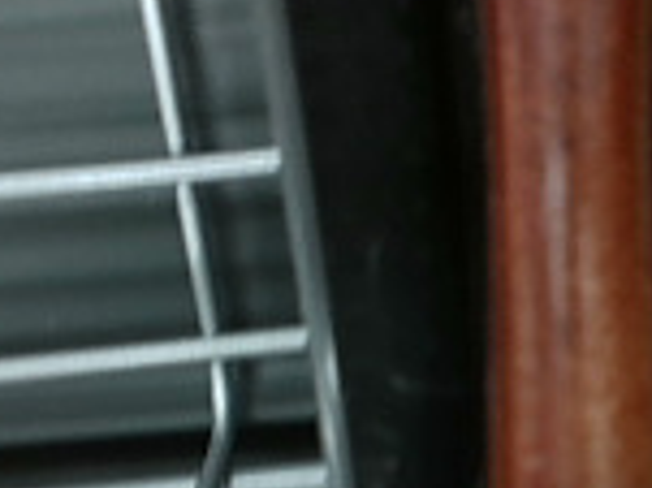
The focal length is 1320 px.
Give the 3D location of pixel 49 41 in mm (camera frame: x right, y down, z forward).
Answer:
(-44, -32, 224)

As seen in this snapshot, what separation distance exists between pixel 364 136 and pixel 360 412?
0.03 meters

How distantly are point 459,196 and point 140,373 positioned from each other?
68mm

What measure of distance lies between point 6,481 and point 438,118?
0.326ft

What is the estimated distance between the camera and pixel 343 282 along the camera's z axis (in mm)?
113

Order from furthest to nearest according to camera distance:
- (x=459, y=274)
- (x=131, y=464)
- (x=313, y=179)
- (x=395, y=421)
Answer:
(x=131, y=464), (x=459, y=274), (x=395, y=421), (x=313, y=179)

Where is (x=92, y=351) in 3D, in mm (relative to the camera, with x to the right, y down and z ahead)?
(-41, 19, 240)

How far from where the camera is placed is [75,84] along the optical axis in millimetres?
226

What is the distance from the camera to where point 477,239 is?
0.21 m

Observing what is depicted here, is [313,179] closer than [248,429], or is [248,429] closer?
[313,179]

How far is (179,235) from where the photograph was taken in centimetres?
23.2

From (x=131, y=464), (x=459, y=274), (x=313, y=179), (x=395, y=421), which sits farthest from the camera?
(x=131, y=464)

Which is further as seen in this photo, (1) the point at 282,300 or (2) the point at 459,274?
(1) the point at 282,300

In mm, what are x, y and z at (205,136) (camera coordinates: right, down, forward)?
(-20, -18, 225)

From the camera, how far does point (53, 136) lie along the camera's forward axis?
229 mm

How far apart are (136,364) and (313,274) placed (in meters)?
0.12

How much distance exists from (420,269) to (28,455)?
10.5cm

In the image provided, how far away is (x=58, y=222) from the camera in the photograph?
0.23 m

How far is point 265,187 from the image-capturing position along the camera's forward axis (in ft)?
0.74

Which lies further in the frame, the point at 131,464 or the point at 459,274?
the point at 131,464

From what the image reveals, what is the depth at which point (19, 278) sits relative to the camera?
237mm

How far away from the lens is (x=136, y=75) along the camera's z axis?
0.23m
